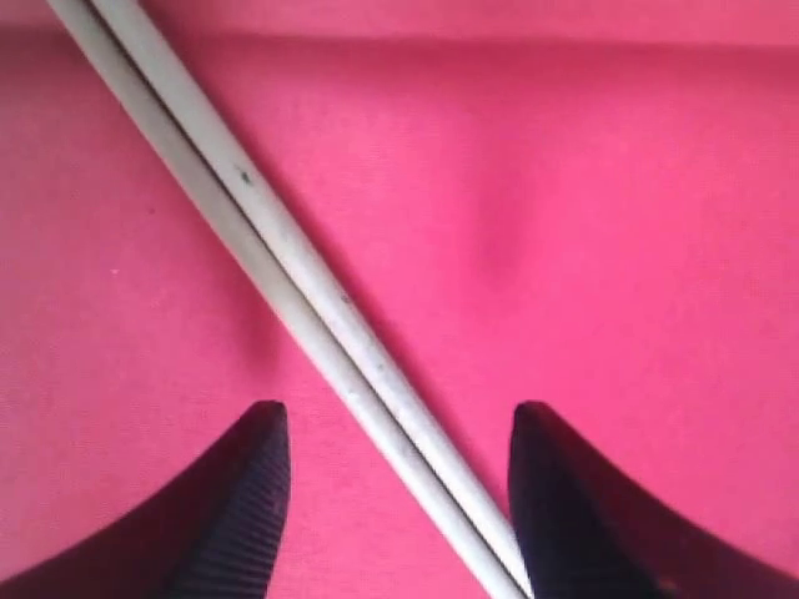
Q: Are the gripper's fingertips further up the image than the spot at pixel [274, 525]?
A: Yes.
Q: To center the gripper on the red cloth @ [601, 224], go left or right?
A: Right.
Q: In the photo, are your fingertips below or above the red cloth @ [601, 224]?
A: Below.
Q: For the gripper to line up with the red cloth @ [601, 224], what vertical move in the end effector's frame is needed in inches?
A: Up by 1.5 inches.
